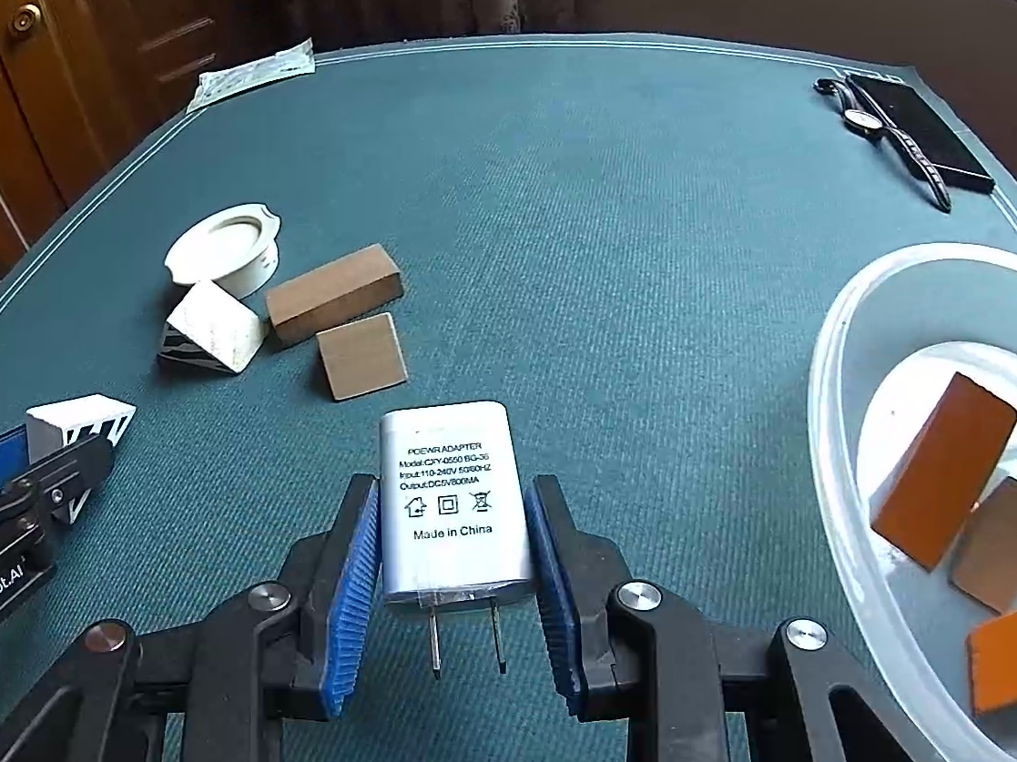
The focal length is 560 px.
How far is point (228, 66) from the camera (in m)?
1.07
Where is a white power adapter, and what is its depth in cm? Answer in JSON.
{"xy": [453, 523], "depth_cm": 10.4}
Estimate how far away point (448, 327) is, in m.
0.23
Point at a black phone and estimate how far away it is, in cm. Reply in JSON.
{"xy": [899, 105], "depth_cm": 31.3}
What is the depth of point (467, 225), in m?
0.28
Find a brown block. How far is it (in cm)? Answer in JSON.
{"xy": [929, 470], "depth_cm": 12.7}
